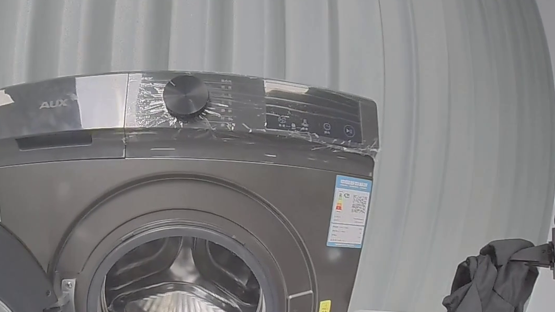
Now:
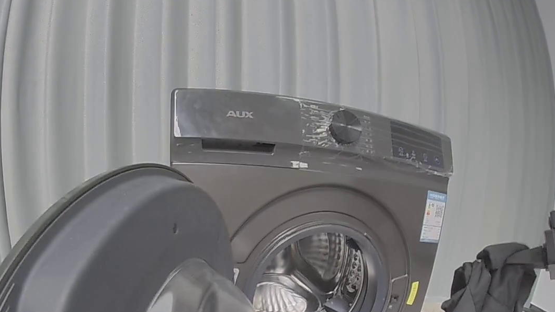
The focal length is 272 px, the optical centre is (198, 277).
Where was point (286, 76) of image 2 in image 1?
[215, 61]
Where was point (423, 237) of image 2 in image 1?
[333, 240]
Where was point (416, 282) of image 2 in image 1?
[326, 301]
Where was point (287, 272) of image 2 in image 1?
[198, 280]
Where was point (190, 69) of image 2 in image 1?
[113, 65]
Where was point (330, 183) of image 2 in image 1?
[173, 173]
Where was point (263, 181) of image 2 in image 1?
[85, 177]
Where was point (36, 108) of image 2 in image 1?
out of view
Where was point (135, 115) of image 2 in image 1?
hidden
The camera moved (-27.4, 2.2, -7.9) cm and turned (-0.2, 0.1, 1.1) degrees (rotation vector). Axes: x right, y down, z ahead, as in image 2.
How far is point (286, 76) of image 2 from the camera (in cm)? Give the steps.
Same point in image 1: (215, 61)
Lens distortion: too large to triangulate
Estimated depth ≈ 79.7 cm
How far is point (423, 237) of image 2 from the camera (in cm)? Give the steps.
Same point in image 1: (333, 240)
Lens distortion: too large to triangulate
Estimated depth ≈ 48.2 cm
